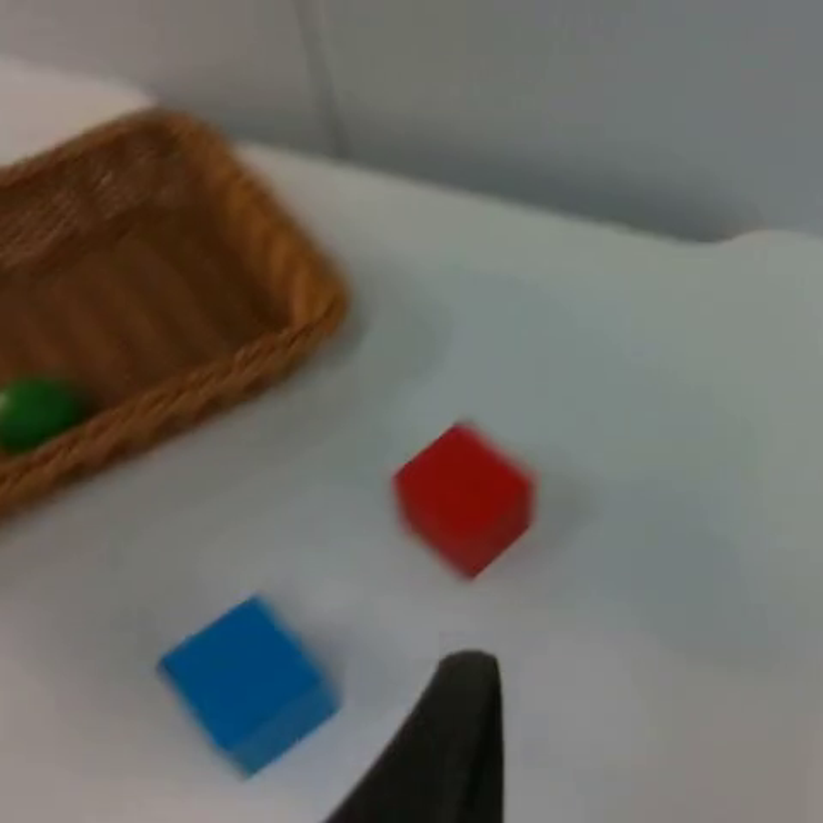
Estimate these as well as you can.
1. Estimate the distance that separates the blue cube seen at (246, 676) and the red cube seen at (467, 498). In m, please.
0.123 m
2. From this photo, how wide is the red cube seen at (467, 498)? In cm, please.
6.2 cm
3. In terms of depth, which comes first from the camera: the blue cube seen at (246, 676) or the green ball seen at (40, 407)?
The blue cube
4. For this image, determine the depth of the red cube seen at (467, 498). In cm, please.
48.2 cm
